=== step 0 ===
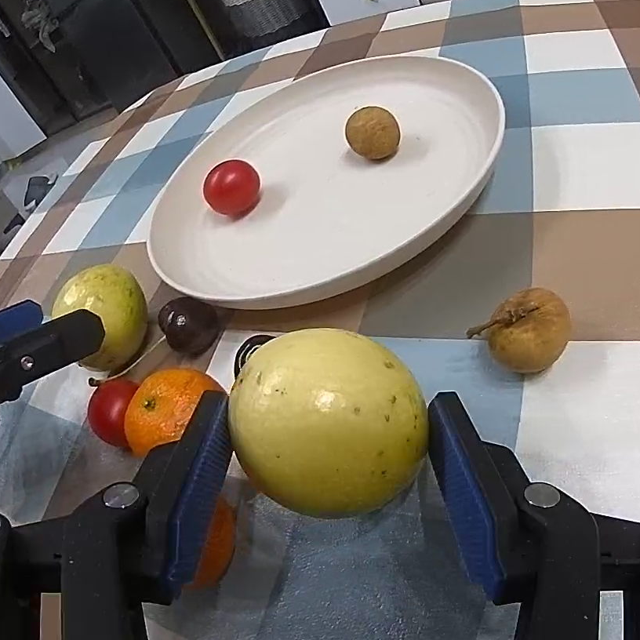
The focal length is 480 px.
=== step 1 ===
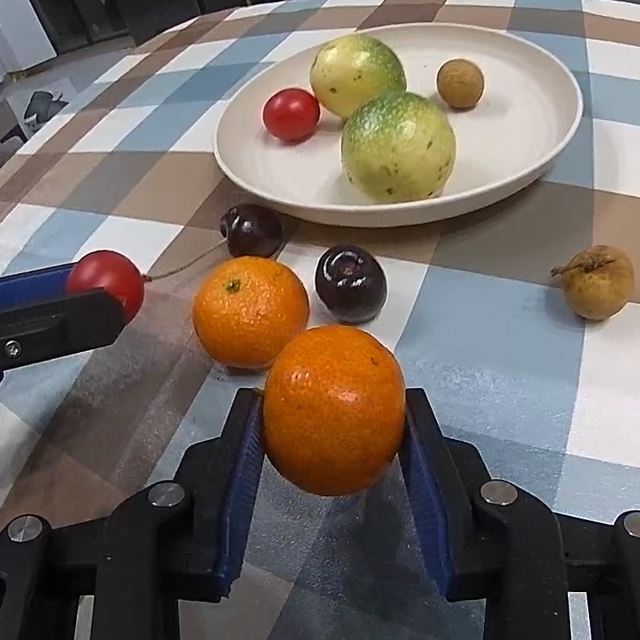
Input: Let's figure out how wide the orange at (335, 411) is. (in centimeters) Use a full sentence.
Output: To fit around the orange at (335, 411), the fingers should spread 3.3 cm.
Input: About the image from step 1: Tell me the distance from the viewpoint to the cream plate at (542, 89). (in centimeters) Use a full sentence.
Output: From the lens, the cream plate at (542, 89) is about 23.8 cm away.
